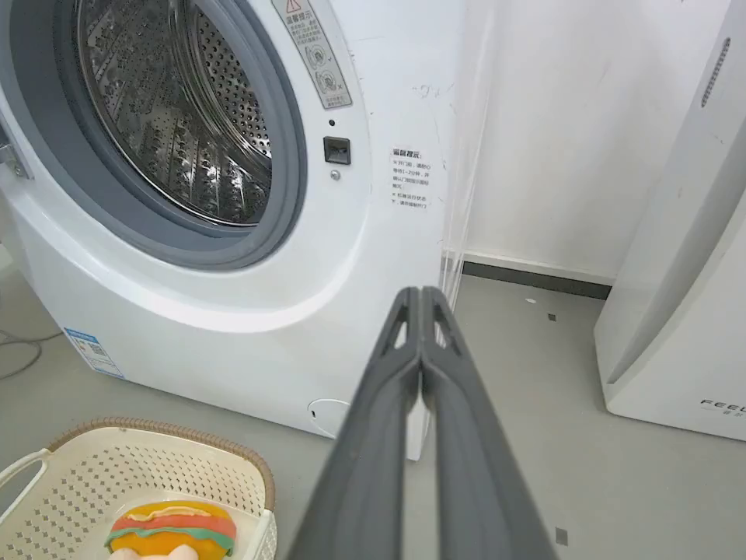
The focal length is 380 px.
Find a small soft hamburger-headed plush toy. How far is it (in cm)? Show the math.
Position in the image: (178, 530)
Opposite edges: (111, 530), (235, 530)
Span in the image = 235 - 111 = 124 px
True span ~ 14.3 cm
Distance = focal length * true span / span in the image = 380 * 14.3 / 124 = 43.8 cm
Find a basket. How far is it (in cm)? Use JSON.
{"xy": [123, 463], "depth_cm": 50.9}
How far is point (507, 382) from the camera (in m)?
0.73
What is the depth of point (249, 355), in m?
0.51
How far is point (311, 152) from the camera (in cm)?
33.1
